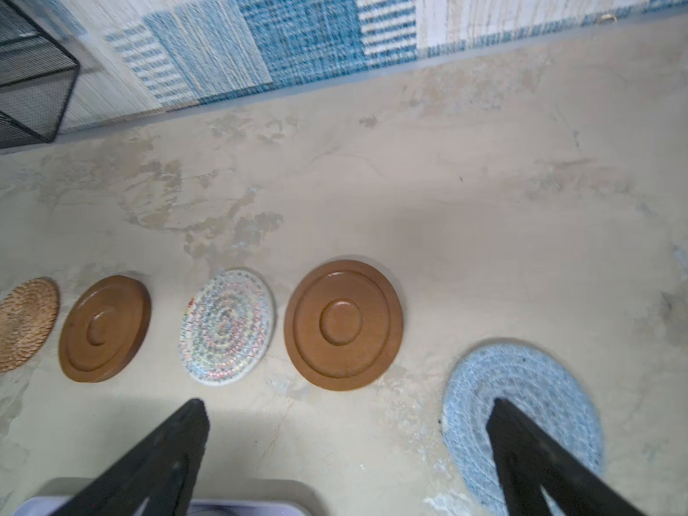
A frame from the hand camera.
Point column 90, row 434 is at a depth of 29.5 cm.
The woven blue-grey coaster at column 521, row 375 is at a depth of 21.8 cm.
Point column 650, row 32 is at a depth of 29.9 cm.
The lacy coaster at column 227, row 327 is at a depth of 29.2 cm.
The rattan coaster at column 21, row 325 is at a depth of 36.5 cm.
